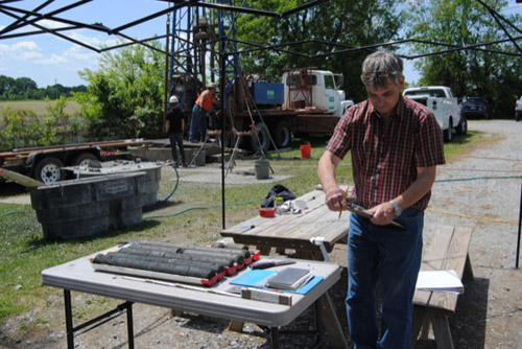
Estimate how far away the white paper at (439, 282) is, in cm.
347.7
